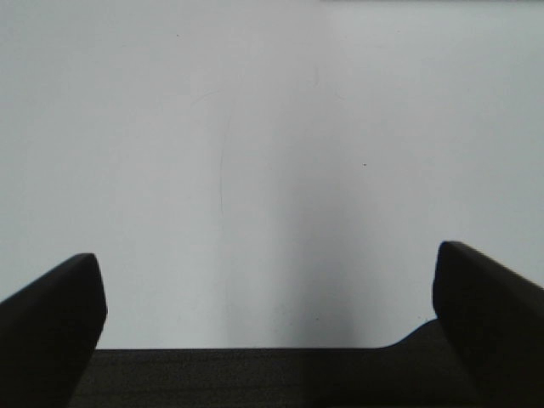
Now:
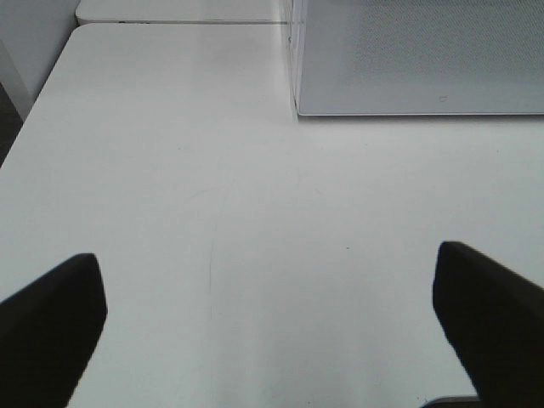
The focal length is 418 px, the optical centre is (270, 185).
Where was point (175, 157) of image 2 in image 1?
[171, 50]
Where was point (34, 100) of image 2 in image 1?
out of view
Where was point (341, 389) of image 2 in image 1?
[346, 312]
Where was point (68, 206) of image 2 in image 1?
[59, 114]
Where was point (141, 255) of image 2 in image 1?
[146, 174]
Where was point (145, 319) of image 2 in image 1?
[158, 243]
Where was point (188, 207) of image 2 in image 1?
[191, 117]
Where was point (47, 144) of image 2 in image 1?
[20, 30]
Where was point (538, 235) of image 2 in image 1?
out of view
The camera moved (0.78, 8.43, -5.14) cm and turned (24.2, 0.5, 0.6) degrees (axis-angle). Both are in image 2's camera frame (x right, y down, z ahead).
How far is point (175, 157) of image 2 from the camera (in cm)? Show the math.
Same point in image 1: (171, 50)
Lens distortion: small
Without the rotation = (171, 50) rotated by (-24.2, -0.5, -0.6) degrees = (171, 232)
Parallax in y = 232 - 157 = 75 px
Pixels from centre = 232 - 185 = 47 px
Depth = (focal length * move down - pixels from centre * move ahead) / parallax = (418 * 8.43 - 47 * (-5.14)) / 75 = (3523.74 - (-241.58)) / 75 = 3765.32 / 75 = 50.2 cm
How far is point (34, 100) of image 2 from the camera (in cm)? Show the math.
Same point in image 1: out of view, so can't triangulate
Depth: about 57.2 cm
